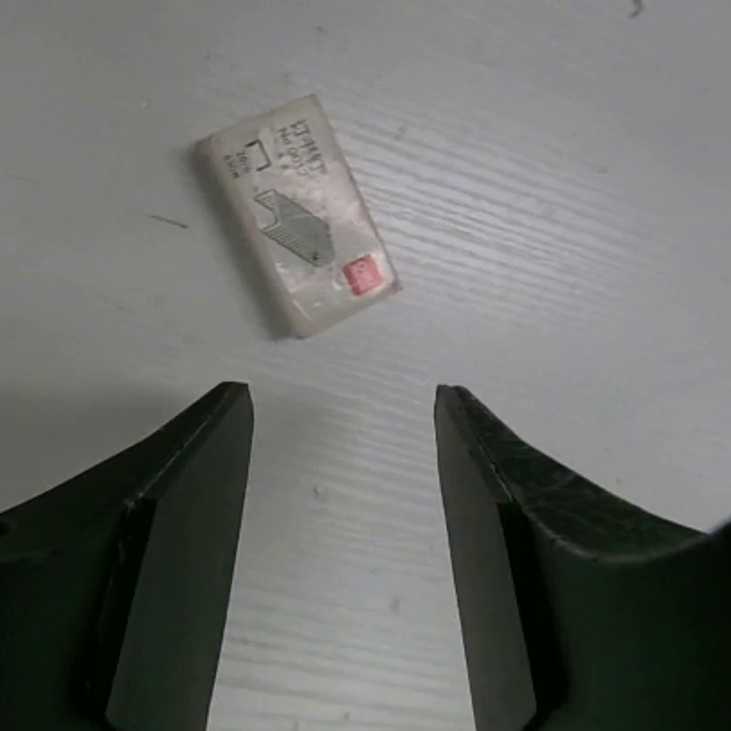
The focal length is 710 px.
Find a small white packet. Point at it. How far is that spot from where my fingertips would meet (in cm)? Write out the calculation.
Where the fingertips would meet: pixel (341, 398), depth: about 14.9 cm
Small white packet: pixel (278, 162), depth: about 17.3 cm
Forward = object depth - fingertip depth = 17.3 - 14.9 = 2.4 cm
Right of the fingertips: about -1.6 cm
Down from the fingertips: about -5.5 cm
Total distance = sqrt(forward^2 + right^2 + down^2) = sqrt(2.4^2 + (-1.6)^2 + (-5.5)^2) = 6.2 cm
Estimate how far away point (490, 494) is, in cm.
8.6
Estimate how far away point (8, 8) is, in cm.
16.8
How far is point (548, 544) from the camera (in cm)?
6.4
